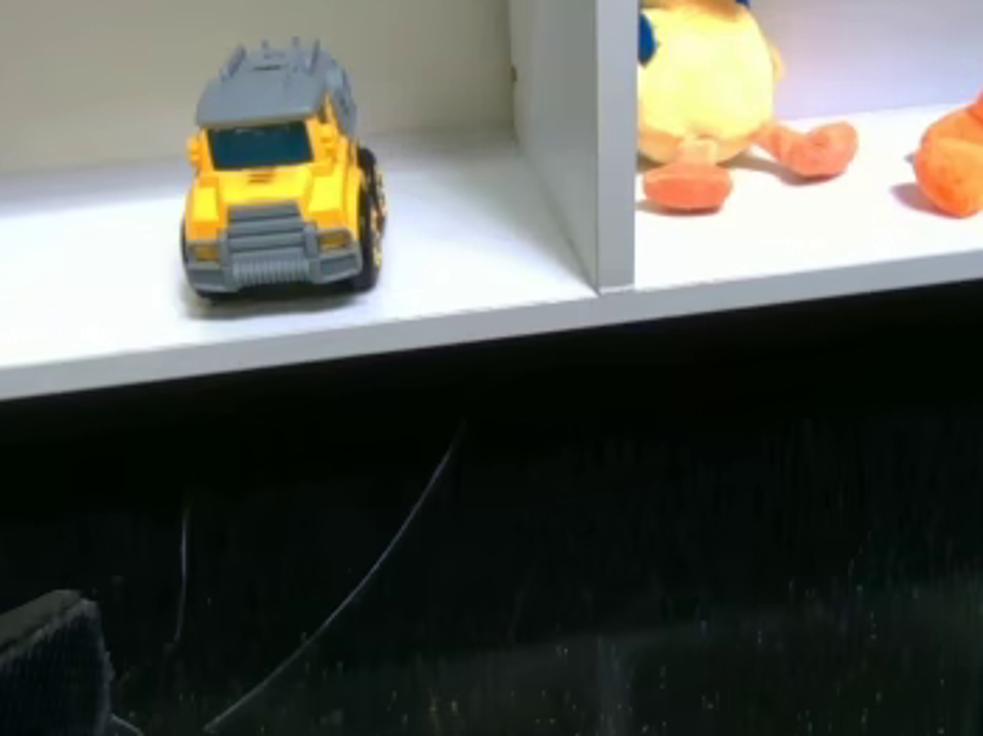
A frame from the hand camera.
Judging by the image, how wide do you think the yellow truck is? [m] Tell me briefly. The width across the yellow truck works out to 0.06m.
